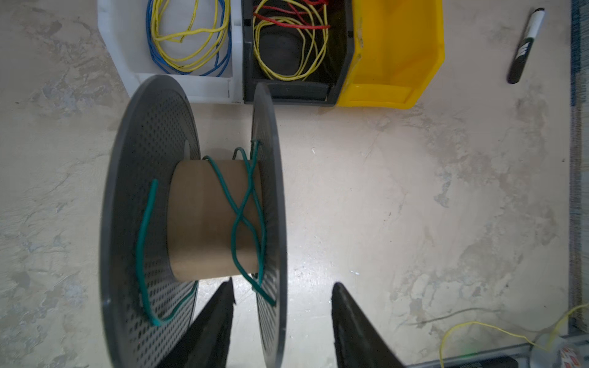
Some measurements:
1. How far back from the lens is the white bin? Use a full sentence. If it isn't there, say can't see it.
The camera is separated from the white bin by 0.191m.
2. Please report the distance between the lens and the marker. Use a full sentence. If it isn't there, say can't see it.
The marker has a depth from the camera of 0.373m.
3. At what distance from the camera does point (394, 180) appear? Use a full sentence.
The distance between the lens and point (394, 180) is 0.325m.
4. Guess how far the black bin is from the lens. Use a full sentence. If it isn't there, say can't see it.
The distance from the camera to the black bin is 0.207m.
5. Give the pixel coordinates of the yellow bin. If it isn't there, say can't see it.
(398, 47)
